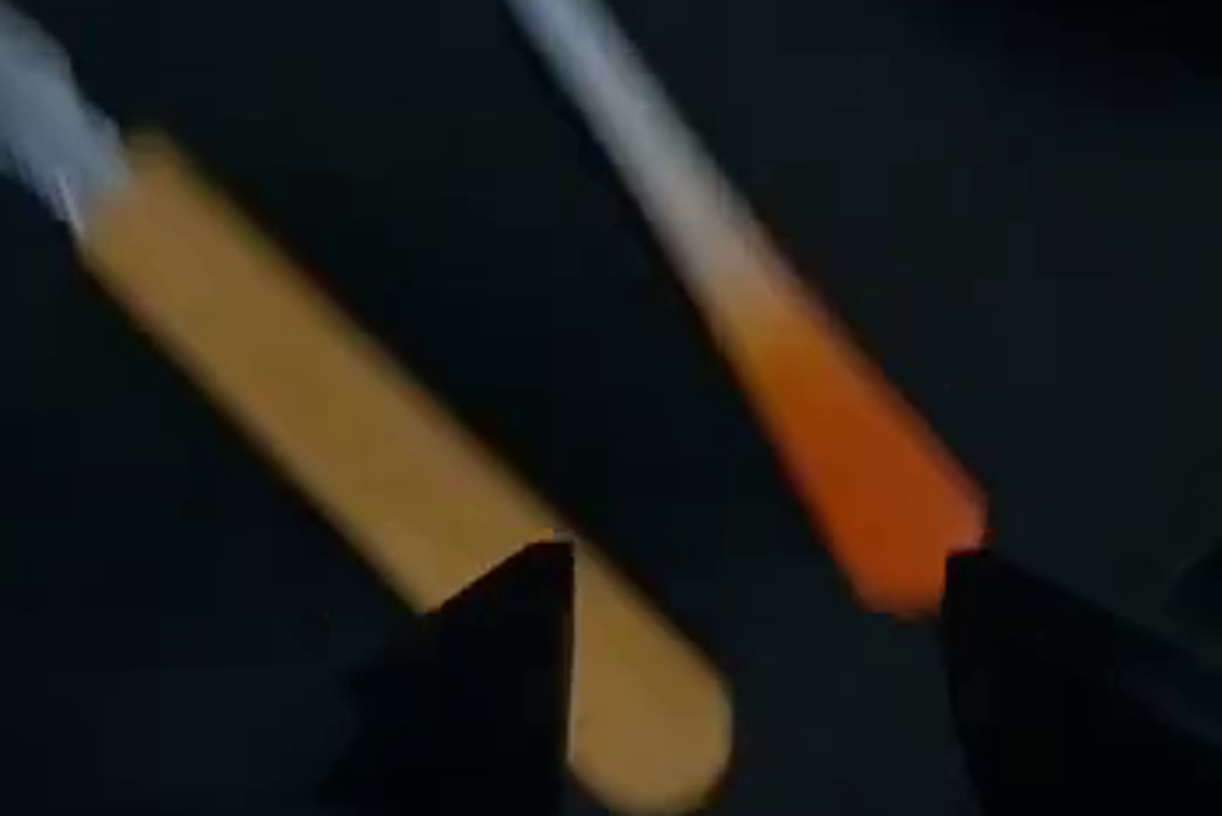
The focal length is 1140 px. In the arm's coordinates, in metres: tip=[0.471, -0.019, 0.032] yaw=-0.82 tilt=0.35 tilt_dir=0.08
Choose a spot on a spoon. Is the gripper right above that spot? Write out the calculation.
Spoon: at (894, 502)
Going straight down, the gripper lands at: (708, 555)
Offset right in the picture ≈ 0.021 m
Offset up in the picture ≈ 0.006 m
Picture right, in the arm's axes = (cos(yaw), sin(yaw)) = (cos(-0.82), sin(-0.82)) = (0.682, -0.731)
Picture up, in the arm's axes = (-sin(yaw), cos(yaw)) = (0.731, 0.682)
Move = offset right × picture right + offset up × picture up = 0.021 × (0.682, -0.731) + 0.006 × (0.731, 0.682) = (0.019, -0.011) m
New position = tip + move = (0.471, -0.019) + (0.019, -0.011) = (0.490, -0.030) m
Length of the move = √(0.019² + (-0.011)²) = 0.022 m
Lined up (within 0.02 m)? 0.022 ≥ 0.02, so no
